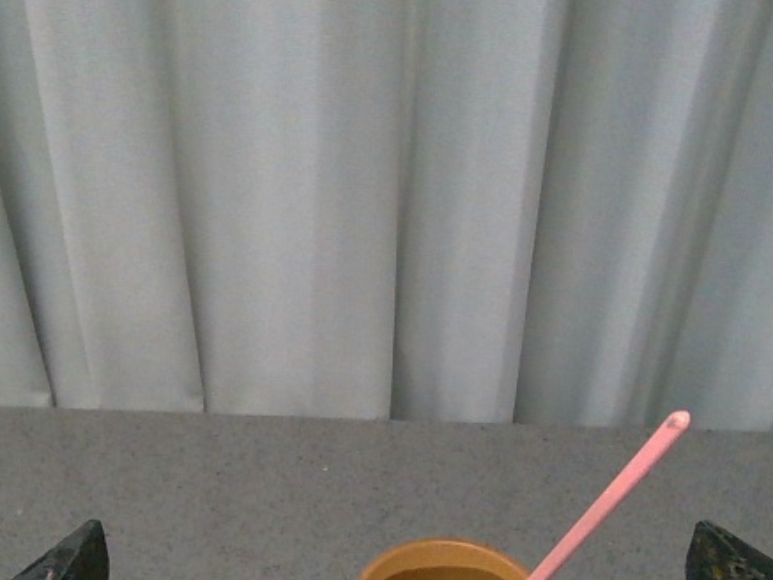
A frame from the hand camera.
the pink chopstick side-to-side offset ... 11.5 cm right
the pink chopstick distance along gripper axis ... 13.2 cm
